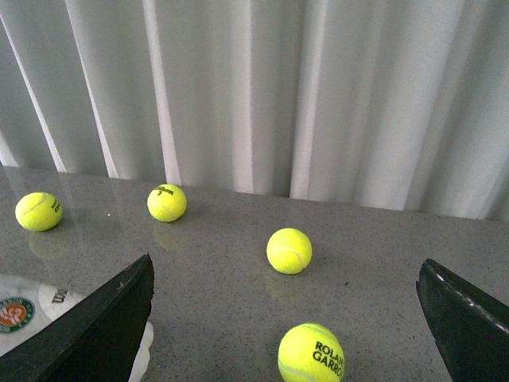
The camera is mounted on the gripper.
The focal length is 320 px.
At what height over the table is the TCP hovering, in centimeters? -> The drop is 27.9 cm.
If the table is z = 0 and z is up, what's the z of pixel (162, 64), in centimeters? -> It's 25.6 cm up.
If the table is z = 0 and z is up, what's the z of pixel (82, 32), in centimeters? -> Its height is 30.2 cm.
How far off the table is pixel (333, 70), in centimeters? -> It's 25.9 cm up.
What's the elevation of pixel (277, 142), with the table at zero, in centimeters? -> Its height is 11.2 cm.
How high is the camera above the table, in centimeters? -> It's 34.9 cm up.
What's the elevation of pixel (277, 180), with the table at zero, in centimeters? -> Its height is 2.4 cm.
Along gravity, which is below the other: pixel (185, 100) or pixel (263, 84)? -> It's pixel (185, 100).
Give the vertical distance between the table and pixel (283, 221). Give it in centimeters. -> Its height is 0.0 cm.
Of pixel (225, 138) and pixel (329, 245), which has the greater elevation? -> Pixel (225, 138) is higher.
